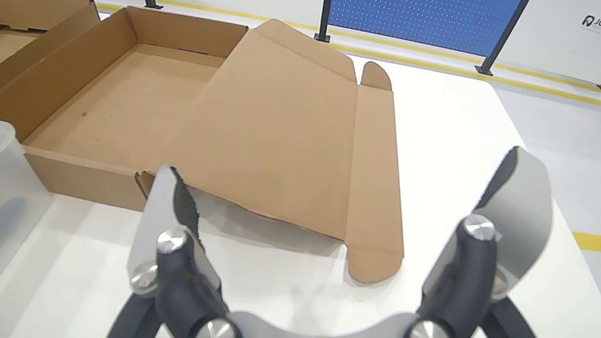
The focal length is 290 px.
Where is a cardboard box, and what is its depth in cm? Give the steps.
Location: (264, 118)
Edge pixels: (32, 67), (398, 174)
Size in pixels = √((398 - 32)² + (174 - 67)²) = 381 px
Actual size ≈ 48.6 cm
Depth = focal length × actual size / size in pixels = 290 × 48.6 / 381 = 37.0 cm
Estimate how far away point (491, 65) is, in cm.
250.6
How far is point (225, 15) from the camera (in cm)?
236.3
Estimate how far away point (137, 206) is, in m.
0.281
